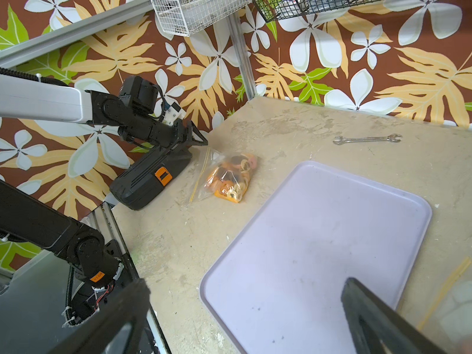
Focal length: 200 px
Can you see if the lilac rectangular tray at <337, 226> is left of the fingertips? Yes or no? No
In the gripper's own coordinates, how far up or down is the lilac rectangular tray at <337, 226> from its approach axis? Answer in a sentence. Move the gripper 16.3 centimeters down.
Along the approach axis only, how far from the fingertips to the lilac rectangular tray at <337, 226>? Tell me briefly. Roughly 24.0 centimeters.
